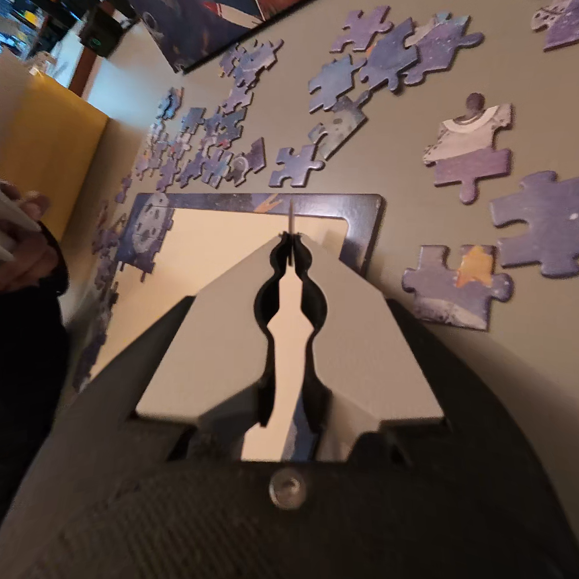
Q: Tell me whether pixel x=424, y=333 is closer to the camera than pixel x=407, y=64.
A: Yes
Q: How much farther than pixel x=384, y=234 is pixel x=336, y=43 from the camera, in meters?
A: Around 0.045 m, I think.
Q: Could you estimate how far pixel x=121, y=31 is from the camera, in meters?
A: The camera is 0.596 m from pixel x=121, y=31.
Q: Say how far pixel x=41, y=308 is from pixel x=336, y=43. Give it in meters.
A: Roughly 0.380 m.
Q: What's the range from the camera to pixel x=41, y=308, in meters?
A: The depth is 0.353 m.
Q: Find the distance between pixel x=522, y=196 and the camera. Give it in meters.
A: Around 0.115 m.
